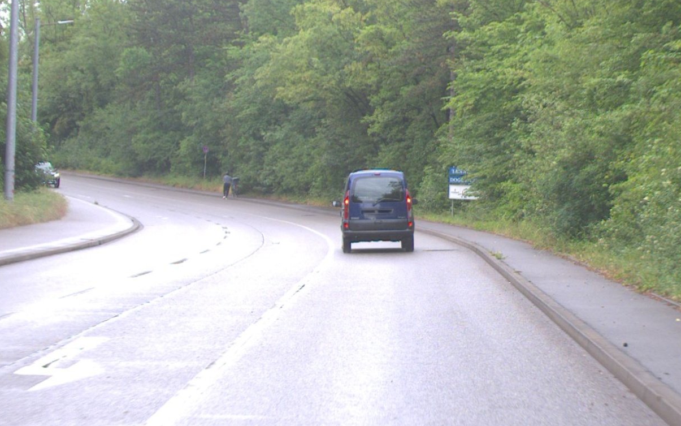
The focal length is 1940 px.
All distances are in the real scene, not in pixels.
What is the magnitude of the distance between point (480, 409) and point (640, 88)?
2606 cm

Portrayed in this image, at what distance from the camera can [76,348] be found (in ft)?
59.2

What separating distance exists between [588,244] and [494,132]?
97.3ft

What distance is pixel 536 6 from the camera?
6263 cm

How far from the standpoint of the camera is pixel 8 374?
50.6 ft

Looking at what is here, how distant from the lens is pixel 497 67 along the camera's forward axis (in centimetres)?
6327

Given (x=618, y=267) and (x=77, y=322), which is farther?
(x=618, y=267)

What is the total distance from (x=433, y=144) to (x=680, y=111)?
44.7 metres

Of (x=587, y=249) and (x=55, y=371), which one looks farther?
(x=587, y=249)

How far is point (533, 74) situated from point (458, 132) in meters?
13.0

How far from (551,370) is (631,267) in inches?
576

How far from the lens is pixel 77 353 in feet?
56.9

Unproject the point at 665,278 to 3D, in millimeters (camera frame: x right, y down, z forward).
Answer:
(4260, 850, 25258)

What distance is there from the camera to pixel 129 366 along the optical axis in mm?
16255

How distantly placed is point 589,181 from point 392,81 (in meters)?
42.2

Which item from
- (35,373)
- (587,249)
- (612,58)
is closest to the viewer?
(35,373)

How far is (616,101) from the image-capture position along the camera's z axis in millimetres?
43267

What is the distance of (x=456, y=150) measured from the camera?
250ft

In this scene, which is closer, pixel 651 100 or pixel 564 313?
pixel 564 313

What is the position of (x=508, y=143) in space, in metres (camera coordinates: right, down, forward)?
(5.50, -2.27, 63.33)

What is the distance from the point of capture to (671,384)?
13.5 meters

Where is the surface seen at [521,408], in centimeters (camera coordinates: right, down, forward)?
(123, 132, 1314)

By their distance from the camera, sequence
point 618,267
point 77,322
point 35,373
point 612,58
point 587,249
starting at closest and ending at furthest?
point 35,373 < point 77,322 < point 618,267 < point 587,249 < point 612,58
